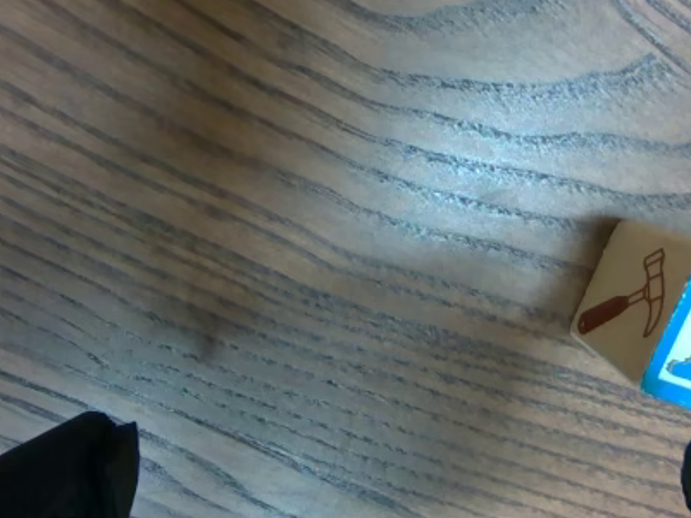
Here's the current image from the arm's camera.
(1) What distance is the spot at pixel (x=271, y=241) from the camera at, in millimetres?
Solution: That's 124 mm.
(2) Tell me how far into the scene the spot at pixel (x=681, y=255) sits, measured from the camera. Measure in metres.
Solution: Somewhere near 0.102 m.
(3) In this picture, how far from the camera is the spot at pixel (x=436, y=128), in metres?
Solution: Around 0.120 m.
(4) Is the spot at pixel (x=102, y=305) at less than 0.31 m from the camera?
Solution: Yes.
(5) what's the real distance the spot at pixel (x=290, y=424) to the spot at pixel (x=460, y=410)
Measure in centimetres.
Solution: About 4.1 cm apart.
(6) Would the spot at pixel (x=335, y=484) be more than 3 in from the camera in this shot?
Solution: Yes.
